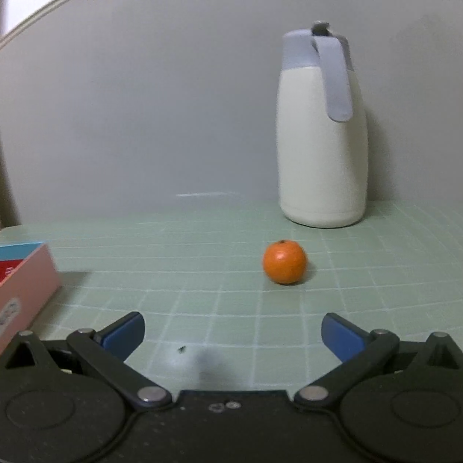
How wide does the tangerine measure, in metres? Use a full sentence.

The width of the tangerine is 0.041 m.

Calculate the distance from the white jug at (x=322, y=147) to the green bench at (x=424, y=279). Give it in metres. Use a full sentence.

Between the white jug and the green bench, the distance is 0.188 m.

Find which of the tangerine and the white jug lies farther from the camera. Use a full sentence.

Ranking the tangerine and the white jug by depth, the farther comes out as the white jug.

